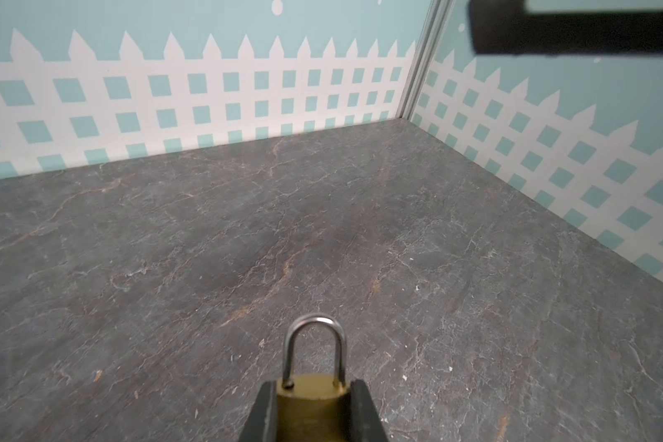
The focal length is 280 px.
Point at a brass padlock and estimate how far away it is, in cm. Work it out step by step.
Position in the image: (311, 396)
Endpoints: (277, 390), (348, 390)
Size in the image = 348 - 277 = 71 px
Physical size ≈ 2.2 cm
Depth = focal length · physical size / size in the image = 280 · 2.2 / 71 = 8.7 cm
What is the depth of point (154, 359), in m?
0.26
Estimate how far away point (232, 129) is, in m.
0.57
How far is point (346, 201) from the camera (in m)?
0.46
